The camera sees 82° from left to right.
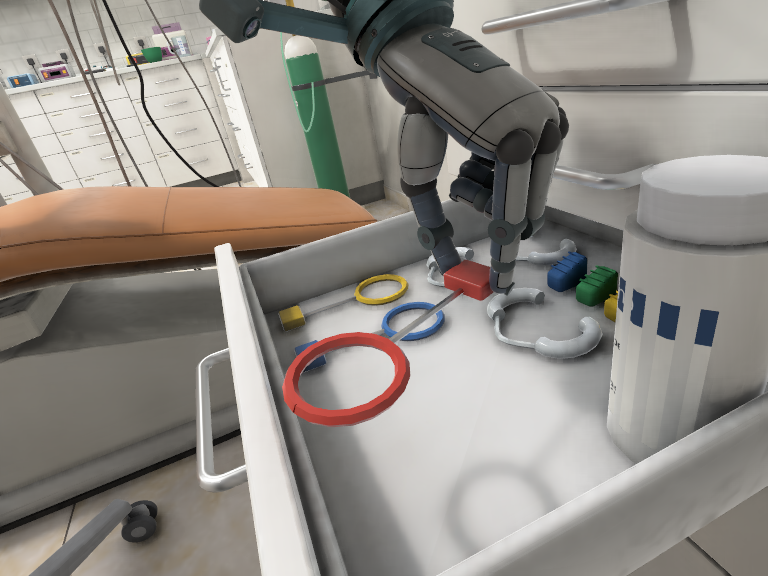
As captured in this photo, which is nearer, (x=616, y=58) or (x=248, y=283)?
(x=616, y=58)

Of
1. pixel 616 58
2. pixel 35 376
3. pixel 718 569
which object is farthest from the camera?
pixel 35 376

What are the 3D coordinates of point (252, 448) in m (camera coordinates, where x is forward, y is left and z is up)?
(0.210, 0.063, -0.077)

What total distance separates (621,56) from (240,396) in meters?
0.321

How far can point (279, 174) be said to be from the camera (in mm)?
2074

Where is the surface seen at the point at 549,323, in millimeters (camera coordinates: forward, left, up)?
(395, -149, -32)

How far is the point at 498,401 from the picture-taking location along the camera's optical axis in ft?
1.061

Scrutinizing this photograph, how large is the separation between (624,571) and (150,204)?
0.933 meters

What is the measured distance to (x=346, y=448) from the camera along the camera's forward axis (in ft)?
1.017

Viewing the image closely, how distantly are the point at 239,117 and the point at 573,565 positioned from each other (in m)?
2.487

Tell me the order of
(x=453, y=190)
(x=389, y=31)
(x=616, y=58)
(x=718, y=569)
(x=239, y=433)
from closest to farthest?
(x=389, y=31)
(x=453, y=190)
(x=616, y=58)
(x=718, y=569)
(x=239, y=433)

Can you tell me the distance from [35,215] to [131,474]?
53.9 cm

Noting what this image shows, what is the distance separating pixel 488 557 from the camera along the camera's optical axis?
16.7 centimetres

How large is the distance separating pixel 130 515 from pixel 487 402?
748 mm

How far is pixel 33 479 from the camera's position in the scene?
859 millimetres

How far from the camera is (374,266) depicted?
53.6 cm

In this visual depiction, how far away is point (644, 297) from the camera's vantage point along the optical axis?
21.3cm

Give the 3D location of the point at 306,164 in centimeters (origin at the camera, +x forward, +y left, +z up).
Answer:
(210.3, 37.2, 59.3)

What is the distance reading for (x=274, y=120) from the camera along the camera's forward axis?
1.975m

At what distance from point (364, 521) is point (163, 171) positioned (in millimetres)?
3402

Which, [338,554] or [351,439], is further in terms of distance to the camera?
[351,439]

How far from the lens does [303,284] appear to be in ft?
1.673

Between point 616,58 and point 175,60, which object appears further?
point 175,60
